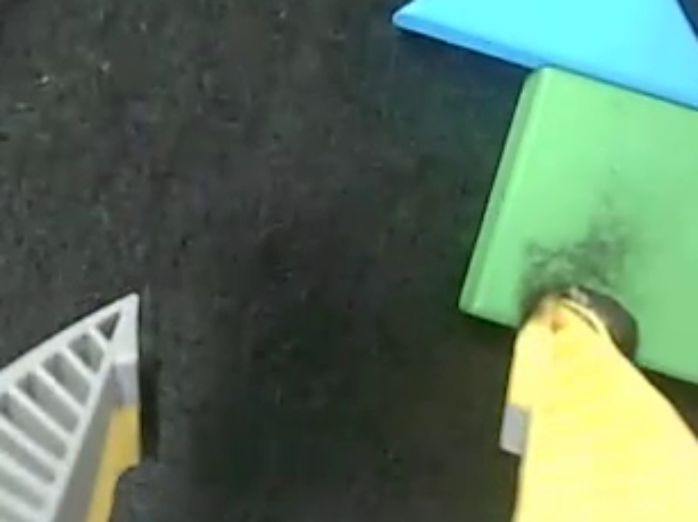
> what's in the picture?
Two gripper fingers over a dark surface, with a smudged green block on the right and part of a blue piece above it.
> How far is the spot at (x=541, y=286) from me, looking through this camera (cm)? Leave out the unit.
14.0
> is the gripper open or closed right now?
The gripper is open.
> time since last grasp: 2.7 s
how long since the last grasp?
It has been 2.7 s since the last grasp.
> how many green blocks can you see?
There is one green block.
